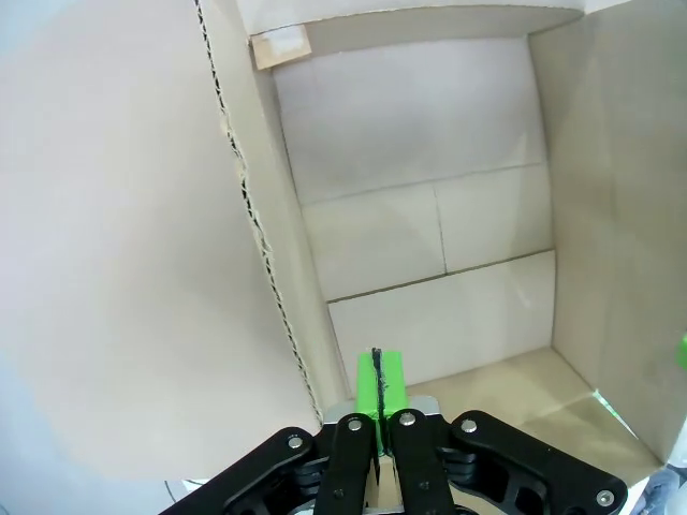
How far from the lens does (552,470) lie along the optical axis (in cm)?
7.4

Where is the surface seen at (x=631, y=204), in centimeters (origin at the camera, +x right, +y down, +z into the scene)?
(22.1, -4.3, 23.4)

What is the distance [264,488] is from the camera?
3.39 inches

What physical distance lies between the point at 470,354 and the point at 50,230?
0.486 meters

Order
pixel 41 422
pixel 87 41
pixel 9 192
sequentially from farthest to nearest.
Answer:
pixel 41 422 → pixel 9 192 → pixel 87 41

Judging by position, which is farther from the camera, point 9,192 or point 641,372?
point 9,192

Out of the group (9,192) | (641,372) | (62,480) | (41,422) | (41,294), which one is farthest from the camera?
(62,480)

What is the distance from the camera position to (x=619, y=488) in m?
0.061

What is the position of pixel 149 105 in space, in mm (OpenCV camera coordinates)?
(-176, -144, 310)

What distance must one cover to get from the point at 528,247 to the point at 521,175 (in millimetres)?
76

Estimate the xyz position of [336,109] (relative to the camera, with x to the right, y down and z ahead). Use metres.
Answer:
(-0.003, -0.133, 0.323)

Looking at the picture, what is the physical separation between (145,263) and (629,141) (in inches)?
17.32

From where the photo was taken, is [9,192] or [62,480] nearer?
[9,192]

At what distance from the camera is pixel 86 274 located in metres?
0.357

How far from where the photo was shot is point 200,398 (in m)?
0.412

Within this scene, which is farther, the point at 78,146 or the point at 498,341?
the point at 498,341

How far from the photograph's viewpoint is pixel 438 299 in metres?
0.384

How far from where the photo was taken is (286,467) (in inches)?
3.60

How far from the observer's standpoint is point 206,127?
321mm

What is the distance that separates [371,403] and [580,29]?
0.312 meters

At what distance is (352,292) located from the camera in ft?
1.240

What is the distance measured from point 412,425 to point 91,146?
14.83 inches

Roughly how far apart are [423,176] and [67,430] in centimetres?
58.3
